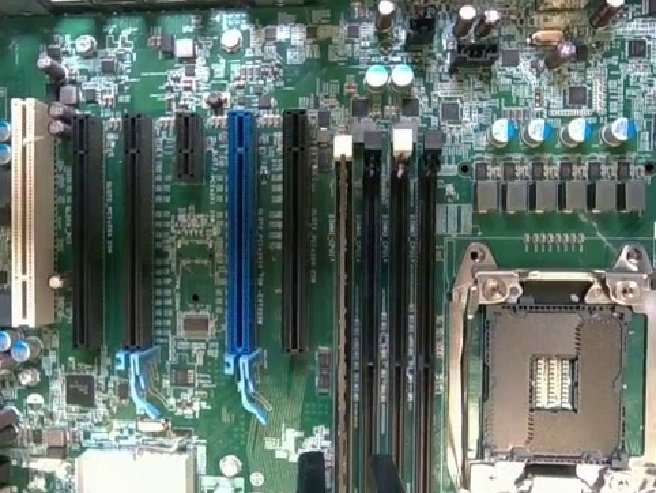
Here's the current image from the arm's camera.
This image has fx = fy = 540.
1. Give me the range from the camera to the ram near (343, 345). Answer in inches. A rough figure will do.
8 in
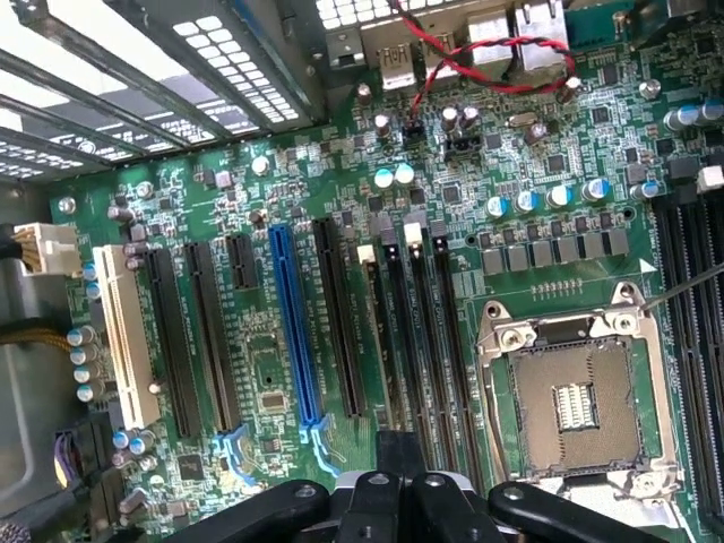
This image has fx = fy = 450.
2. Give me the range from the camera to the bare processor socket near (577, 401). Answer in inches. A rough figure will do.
8 in
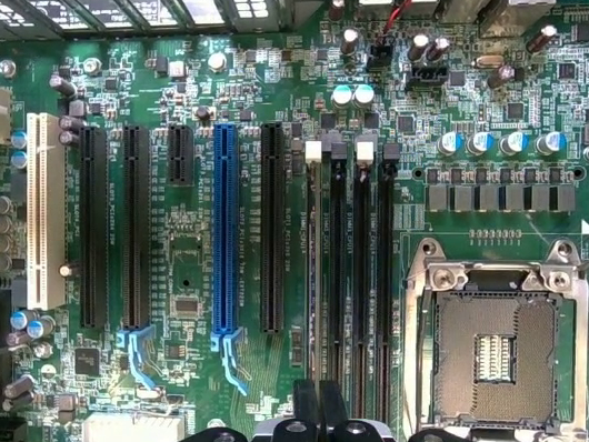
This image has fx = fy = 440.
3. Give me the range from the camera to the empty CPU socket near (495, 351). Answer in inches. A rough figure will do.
7 in
